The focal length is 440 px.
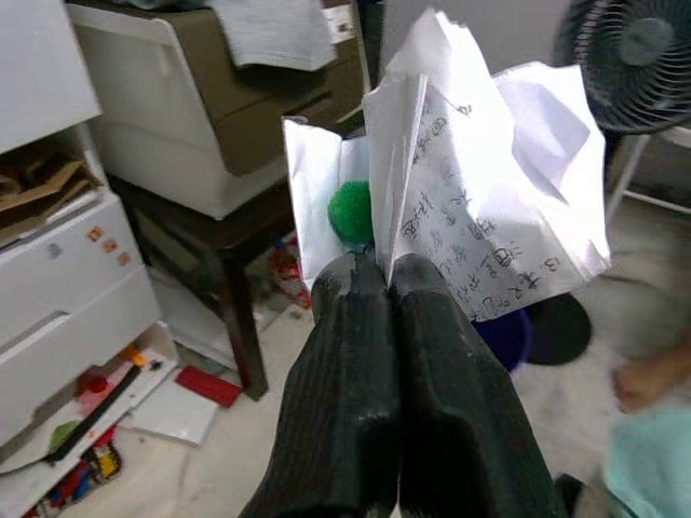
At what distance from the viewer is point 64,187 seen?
0.628 m

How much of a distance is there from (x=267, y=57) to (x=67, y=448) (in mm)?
771

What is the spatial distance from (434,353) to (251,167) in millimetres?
565

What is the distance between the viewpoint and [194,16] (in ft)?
1.646

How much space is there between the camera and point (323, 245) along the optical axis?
0.123 metres

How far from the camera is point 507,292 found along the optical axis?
112 mm

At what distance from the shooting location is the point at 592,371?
103.6 cm

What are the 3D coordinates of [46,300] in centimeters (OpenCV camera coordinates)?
(-44.5, 6.9, 66.8)

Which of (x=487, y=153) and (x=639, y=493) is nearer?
(x=487, y=153)

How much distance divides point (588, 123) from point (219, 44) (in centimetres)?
50.2

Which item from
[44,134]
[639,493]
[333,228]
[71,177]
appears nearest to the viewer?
[333,228]

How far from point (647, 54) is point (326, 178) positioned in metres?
0.736

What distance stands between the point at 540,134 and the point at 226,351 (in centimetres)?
96.1

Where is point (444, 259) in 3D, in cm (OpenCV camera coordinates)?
(2.6, 0.1, 11.3)

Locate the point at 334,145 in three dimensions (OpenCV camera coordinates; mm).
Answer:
(-3, -33, 132)

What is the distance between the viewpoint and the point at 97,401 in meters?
0.875

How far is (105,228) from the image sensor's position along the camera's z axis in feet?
2.323

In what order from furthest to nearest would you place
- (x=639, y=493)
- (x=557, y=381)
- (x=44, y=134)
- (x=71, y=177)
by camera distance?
(x=557, y=381)
(x=71, y=177)
(x=44, y=134)
(x=639, y=493)

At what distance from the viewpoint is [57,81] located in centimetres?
53.8

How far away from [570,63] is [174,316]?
37.29 inches

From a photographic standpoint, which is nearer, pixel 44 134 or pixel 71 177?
pixel 44 134

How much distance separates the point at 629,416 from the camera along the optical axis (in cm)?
95.1
